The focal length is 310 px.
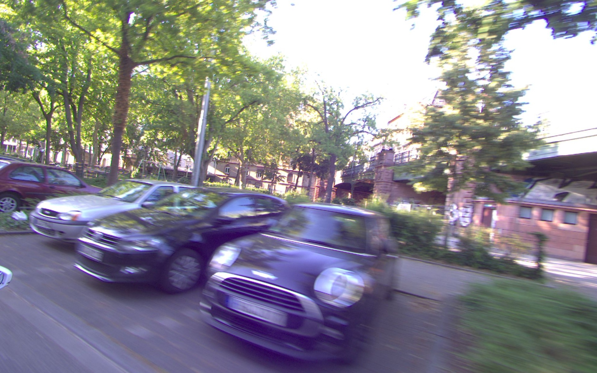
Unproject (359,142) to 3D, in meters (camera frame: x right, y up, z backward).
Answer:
(7.71, 6.46, -39.36)

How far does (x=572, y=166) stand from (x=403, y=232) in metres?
15.0

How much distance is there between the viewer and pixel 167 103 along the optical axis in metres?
18.1

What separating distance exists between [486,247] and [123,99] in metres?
11.7

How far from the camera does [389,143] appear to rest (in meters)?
31.6

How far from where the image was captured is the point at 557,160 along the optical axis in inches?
698

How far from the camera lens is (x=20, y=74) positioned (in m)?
14.8

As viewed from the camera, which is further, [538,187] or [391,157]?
[391,157]

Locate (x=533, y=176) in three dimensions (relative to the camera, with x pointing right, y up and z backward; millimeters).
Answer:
(14342, 1093, -18805)

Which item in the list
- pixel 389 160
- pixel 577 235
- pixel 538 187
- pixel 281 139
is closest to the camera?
pixel 577 235

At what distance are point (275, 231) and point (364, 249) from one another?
45.9 inches

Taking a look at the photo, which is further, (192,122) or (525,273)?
(192,122)

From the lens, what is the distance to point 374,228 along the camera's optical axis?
150 inches

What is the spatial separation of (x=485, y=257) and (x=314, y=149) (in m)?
34.6

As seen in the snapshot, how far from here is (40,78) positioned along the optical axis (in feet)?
47.3

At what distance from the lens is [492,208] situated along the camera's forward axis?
59.0ft

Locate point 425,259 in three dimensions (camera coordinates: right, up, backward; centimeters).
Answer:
(399, -197, -970)

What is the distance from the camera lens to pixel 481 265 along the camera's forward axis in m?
9.32

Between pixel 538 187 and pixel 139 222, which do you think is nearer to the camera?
pixel 139 222

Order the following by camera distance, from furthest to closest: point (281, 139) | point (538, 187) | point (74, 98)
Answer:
1. point (281, 139)
2. point (74, 98)
3. point (538, 187)

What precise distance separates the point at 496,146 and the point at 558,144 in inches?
391

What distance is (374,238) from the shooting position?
3.80 meters

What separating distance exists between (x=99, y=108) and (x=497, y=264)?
85.4 ft
